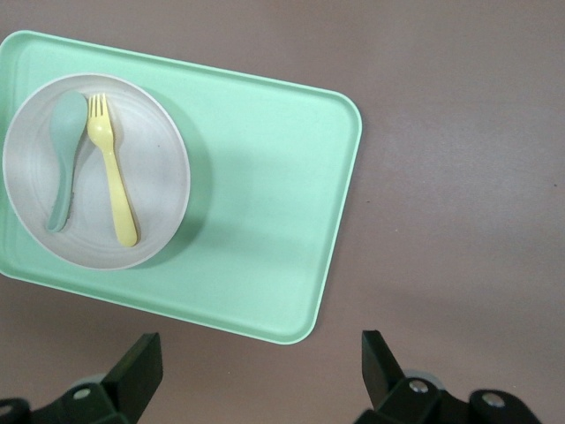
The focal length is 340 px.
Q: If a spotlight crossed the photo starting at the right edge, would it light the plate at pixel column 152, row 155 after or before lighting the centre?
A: after
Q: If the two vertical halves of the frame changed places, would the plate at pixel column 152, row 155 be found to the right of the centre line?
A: yes
